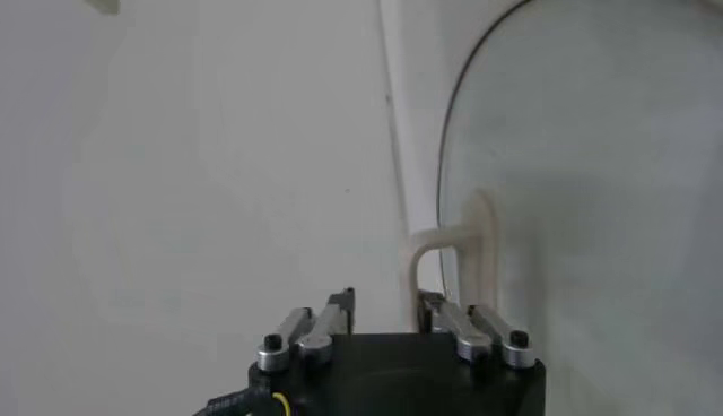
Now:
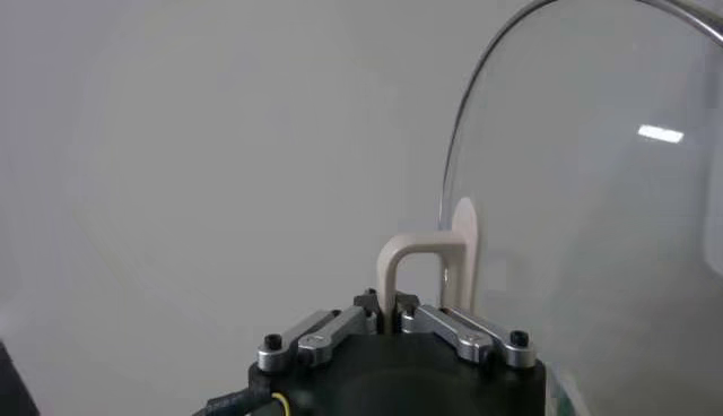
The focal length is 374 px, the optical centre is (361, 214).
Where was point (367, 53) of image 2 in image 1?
[42, 142]
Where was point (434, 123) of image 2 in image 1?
[136, 223]
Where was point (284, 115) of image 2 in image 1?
out of view
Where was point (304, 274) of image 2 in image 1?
out of view
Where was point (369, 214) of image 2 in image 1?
[64, 333]
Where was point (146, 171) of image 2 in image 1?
out of view
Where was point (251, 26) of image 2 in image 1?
out of view
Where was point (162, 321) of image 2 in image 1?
out of view
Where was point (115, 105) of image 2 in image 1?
out of view
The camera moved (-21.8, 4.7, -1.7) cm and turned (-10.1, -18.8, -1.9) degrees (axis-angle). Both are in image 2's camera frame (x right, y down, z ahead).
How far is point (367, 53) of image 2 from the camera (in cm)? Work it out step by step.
In image 1: (42, 142)
Lens distortion: small
With the camera's turn undone = (42, 142) rotated by (10.1, 18.8, 1.9) degrees = (206, 83)
Disparity in x = 206 − 367 = -161 px
Pixels from centre = 206 − 361 = -155 px
Depth = (focal length × move right − pixels from centre × move ahead) ÷ disparity = (374 × (-21.8) − (-155) × (-1.7)) ÷ (-161) = (-8153.2 − 263.5) ÷ (-161) = -8416.7 ÷ (-161) = 52.3 cm
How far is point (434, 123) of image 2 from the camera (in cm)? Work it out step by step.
In image 1: (136, 223)
Lens distortion: small
With the camera's turn undone = (136, 223) rotated by (10.1, 18.8, 1.9) degrees = (279, 154)
Disparity in x = 279 − 434 = -155 px
Pixels from centre = 279 − 361 = -82 px
Depth = (focal length × move right − pixels from centre × move ahead) ÷ disparity = (374 × (-21.8) − (-82) × (-1.7)) ÷ (-155) = (-8153.2 − 139.4) ÷ (-155) = -8292.6 ÷ (-155) = 53.5 cm
